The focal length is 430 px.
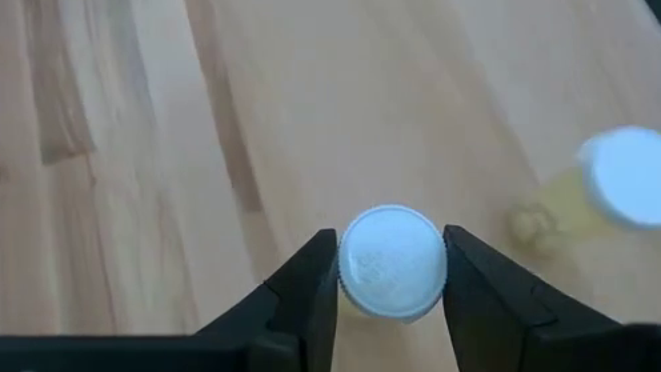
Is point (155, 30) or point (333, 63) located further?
point (155, 30)

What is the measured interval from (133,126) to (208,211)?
9.3cm

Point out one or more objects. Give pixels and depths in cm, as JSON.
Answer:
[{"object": "white-capped bottle", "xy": [392, 262], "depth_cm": 9.9}]

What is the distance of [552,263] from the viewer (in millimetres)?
159

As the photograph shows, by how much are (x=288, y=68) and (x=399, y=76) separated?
0.047 metres

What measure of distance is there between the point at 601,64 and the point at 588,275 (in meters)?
0.094

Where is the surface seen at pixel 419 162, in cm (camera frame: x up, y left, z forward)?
(1.0, -3.5, 17.1)

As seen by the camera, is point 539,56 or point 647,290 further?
point 539,56

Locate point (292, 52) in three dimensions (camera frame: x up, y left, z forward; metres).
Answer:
(0.058, 0.016, 0.186)

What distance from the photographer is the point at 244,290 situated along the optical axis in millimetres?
301

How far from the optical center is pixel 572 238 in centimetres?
15.7

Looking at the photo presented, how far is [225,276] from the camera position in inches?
11.95

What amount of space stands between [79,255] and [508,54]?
302mm

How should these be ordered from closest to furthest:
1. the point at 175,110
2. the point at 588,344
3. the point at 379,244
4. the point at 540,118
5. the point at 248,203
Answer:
the point at 588,344
the point at 379,244
the point at 540,118
the point at 248,203
the point at 175,110

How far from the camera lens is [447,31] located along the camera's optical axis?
0.622 ft

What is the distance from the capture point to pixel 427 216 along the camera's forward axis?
0.165 meters

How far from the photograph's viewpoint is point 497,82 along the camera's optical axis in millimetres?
182

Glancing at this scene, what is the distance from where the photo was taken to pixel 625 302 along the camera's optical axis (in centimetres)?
15.5
